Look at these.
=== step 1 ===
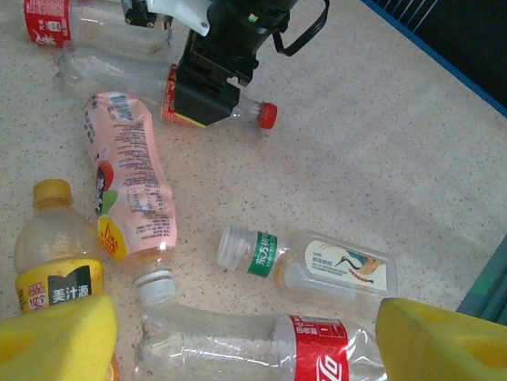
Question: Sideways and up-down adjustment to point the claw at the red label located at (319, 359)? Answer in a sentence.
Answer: Go 5.6 cm right and 16.3 cm down.

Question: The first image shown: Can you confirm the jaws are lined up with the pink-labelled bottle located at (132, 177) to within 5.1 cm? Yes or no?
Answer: No.

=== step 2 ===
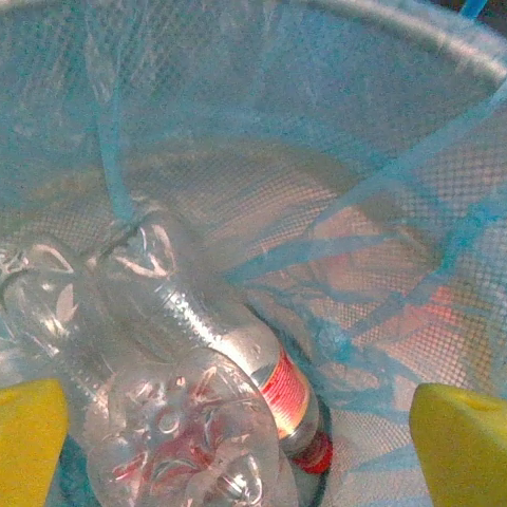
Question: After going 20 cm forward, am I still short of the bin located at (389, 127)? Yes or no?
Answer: No.

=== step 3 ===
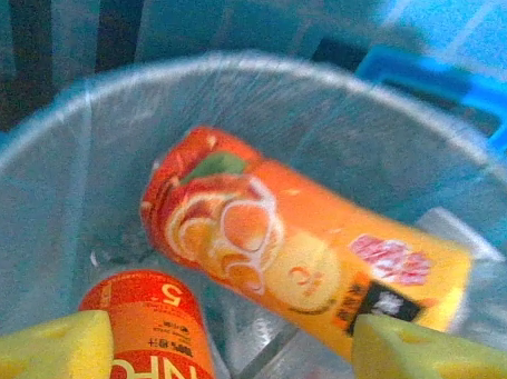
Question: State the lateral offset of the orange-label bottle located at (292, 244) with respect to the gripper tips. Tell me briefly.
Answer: Maybe 2.2 cm right.

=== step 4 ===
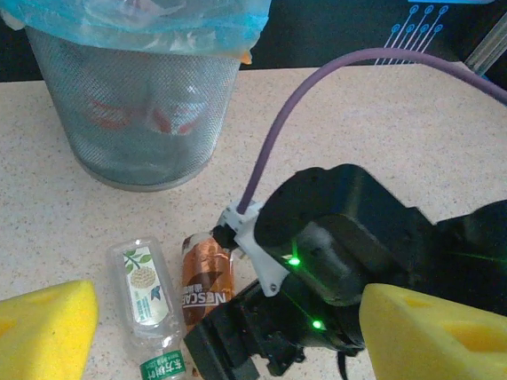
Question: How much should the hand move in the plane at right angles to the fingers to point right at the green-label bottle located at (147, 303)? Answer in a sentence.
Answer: It needs 7.4 cm left and 18.1 cm down.

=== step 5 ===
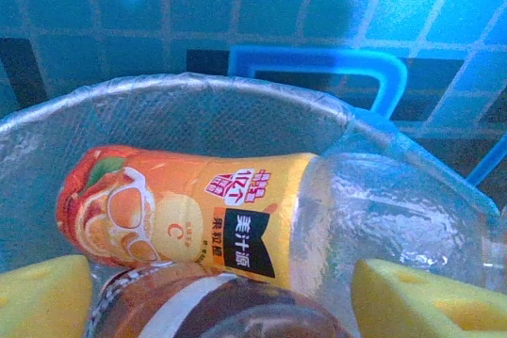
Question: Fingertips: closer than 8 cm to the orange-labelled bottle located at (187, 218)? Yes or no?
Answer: Yes.

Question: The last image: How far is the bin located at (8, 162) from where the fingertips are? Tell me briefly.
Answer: Around 12.6 cm to the bin located at (8, 162).

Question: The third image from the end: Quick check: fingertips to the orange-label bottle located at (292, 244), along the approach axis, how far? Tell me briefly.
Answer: 6.4 cm along the approach axis.

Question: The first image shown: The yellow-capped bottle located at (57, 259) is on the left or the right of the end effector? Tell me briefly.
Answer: My answer: left.

